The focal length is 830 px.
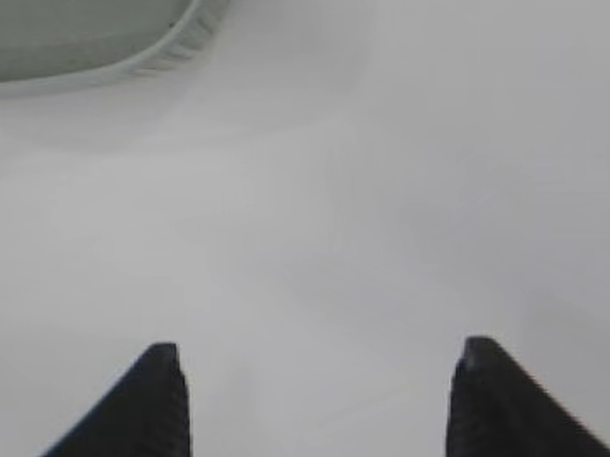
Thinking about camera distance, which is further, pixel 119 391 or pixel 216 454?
pixel 216 454

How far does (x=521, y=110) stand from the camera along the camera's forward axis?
0.988 feet

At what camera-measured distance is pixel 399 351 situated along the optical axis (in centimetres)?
31.0

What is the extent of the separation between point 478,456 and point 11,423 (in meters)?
0.26

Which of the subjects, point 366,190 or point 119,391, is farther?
point 366,190

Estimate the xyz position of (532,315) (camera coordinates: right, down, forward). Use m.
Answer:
(0.084, 0.032, 0.306)

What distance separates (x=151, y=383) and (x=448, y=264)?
216 mm

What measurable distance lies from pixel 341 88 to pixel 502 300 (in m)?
0.10

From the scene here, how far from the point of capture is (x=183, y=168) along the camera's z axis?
1.021 ft

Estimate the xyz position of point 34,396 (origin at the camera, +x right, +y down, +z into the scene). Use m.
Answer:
(-0.102, 0.063, 0.321)

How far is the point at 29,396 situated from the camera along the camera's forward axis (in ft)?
1.05

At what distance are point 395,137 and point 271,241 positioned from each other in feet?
0.20

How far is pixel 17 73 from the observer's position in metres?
0.31

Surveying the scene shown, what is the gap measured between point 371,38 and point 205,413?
153 mm

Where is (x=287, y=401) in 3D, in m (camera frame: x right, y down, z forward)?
(-0.007, 0.065, 0.314)

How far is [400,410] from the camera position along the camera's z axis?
0.31 meters

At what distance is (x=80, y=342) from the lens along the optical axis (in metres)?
0.32

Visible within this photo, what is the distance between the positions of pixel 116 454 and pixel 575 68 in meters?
0.26

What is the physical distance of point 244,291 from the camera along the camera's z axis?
1.026 feet

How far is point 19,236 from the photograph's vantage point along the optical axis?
1.041 ft

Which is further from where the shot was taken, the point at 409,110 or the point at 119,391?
the point at 409,110
